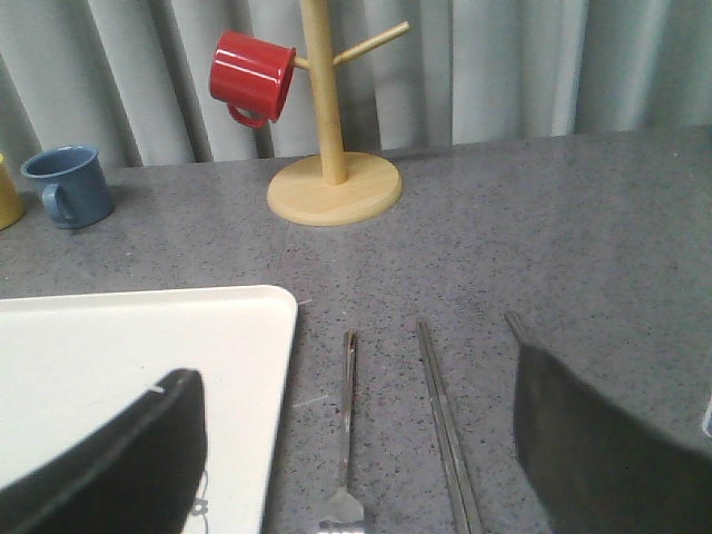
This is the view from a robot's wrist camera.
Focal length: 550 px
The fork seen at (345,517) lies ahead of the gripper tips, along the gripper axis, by 13.6 centimeters.
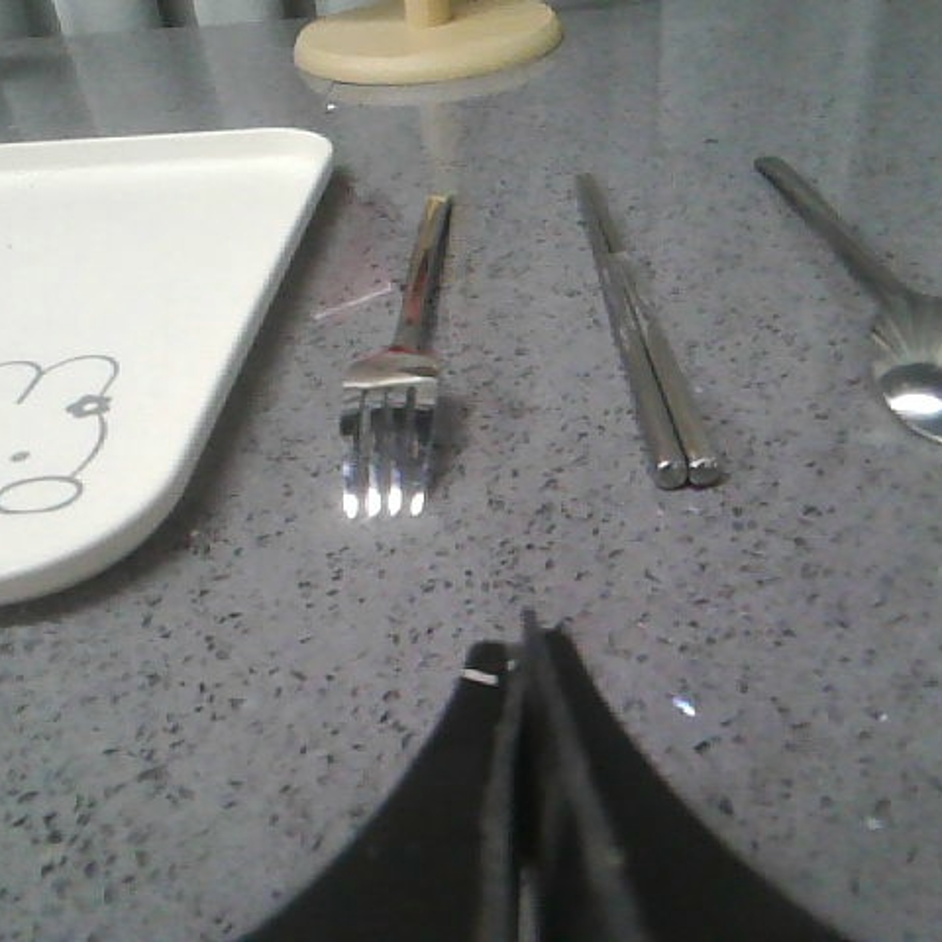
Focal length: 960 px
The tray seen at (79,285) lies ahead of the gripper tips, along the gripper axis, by 22.0 centimeters.
